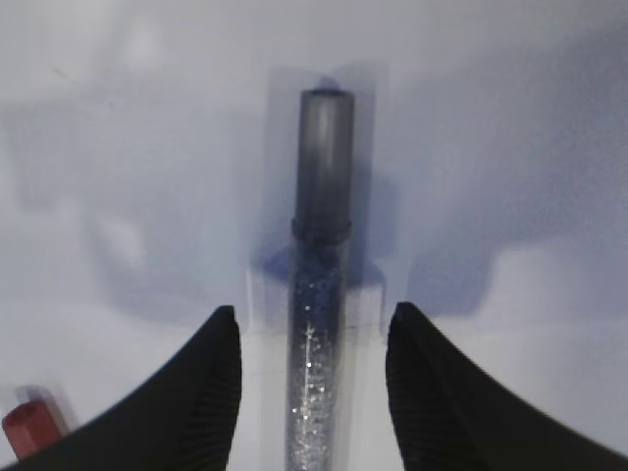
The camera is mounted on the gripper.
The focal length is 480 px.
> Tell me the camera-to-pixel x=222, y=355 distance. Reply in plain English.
From the lens, pixel x=222, y=355 is about 9.5 centimeters away.
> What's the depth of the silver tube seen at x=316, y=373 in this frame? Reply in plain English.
The silver tube seen at x=316, y=373 sits 12.2 centimeters from the camera.
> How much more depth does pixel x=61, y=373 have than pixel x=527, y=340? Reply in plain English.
Pixel x=61, y=373 is more remote from the camera than pixel x=527, y=340 by 2.2 centimeters.
